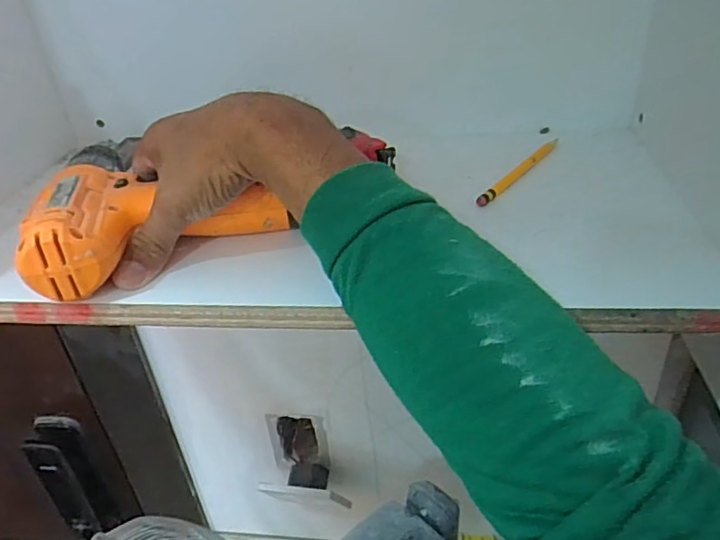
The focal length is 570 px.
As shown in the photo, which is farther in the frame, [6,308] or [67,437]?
[67,437]

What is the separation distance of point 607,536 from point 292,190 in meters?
0.212

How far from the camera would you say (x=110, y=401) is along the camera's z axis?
2.776 ft

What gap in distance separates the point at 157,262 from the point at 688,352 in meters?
0.404

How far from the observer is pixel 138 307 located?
353mm

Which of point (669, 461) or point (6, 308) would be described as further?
point (6, 308)

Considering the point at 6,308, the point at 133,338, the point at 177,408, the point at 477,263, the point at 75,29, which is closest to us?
the point at 477,263

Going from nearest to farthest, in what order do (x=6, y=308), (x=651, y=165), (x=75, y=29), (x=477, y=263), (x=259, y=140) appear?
(x=477, y=263)
(x=259, y=140)
(x=6, y=308)
(x=651, y=165)
(x=75, y=29)

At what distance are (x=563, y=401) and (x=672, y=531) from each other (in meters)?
0.056

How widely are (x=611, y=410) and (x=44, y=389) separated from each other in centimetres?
86.7

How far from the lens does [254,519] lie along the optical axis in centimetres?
96.5

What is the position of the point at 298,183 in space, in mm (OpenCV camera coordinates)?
(-32, -46, 301)

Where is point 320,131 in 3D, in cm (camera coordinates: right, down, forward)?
(-2.2, -7.6, 31.2)

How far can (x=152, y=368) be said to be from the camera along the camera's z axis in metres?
0.811

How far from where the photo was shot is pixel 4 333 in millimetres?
821

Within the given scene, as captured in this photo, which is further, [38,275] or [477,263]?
[38,275]

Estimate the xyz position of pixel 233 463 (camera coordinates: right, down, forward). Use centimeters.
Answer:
(-20.0, 30.5, 89.8)

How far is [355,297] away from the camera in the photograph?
0.287 m

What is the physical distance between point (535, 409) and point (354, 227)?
0.391ft

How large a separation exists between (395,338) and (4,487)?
1082mm

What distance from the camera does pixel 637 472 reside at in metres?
0.215

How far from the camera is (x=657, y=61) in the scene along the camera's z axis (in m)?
0.484

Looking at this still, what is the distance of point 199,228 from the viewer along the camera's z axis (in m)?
0.386
